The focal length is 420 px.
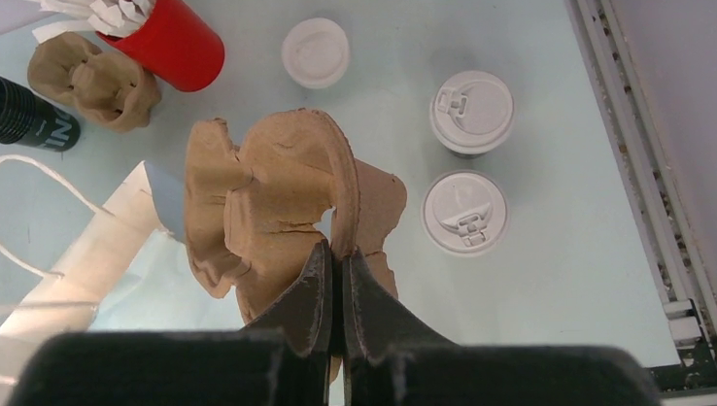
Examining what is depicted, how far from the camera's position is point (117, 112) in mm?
621

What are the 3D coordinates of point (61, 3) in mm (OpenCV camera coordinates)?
(-344, -231, 468)

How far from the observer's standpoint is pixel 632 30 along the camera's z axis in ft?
1.71

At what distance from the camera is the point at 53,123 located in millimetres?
609

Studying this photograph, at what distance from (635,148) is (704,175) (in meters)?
0.07

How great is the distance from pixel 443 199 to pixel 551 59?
257 millimetres

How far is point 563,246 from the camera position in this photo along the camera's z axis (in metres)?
0.49

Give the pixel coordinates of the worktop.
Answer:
(549, 215)

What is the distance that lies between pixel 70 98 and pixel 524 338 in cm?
70.0

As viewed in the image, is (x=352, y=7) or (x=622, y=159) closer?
(x=622, y=159)

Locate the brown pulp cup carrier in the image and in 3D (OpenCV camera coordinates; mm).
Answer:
[267,195], at (-36, -3, 163)

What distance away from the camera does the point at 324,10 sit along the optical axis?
610 mm

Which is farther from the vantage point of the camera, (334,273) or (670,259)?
(670,259)

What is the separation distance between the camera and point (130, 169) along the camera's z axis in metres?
0.64

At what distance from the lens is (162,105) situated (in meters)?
0.64

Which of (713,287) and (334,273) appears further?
(713,287)

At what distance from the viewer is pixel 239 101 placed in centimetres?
61.5

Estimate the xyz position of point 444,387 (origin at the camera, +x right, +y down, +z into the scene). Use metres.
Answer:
(0.006, 0.014, 0.031)

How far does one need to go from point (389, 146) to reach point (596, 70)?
0.27m
